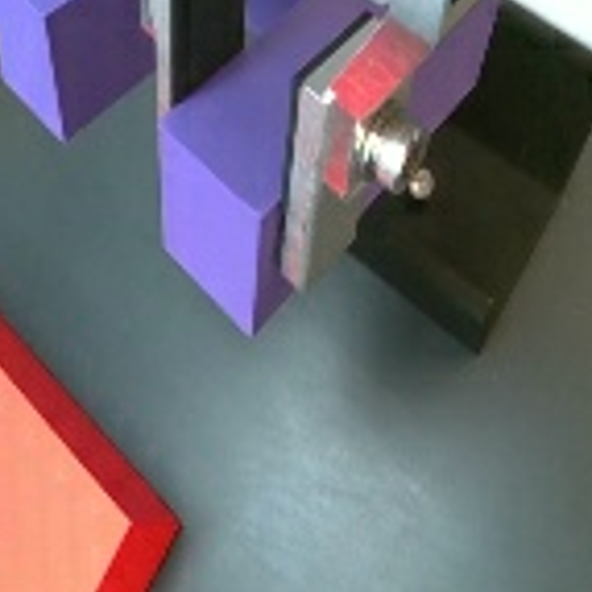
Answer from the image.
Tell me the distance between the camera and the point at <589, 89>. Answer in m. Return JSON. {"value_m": 0.253}
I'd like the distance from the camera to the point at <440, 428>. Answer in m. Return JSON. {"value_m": 0.274}
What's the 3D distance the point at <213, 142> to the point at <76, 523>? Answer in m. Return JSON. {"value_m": 0.152}
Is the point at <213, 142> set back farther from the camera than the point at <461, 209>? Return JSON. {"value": false}
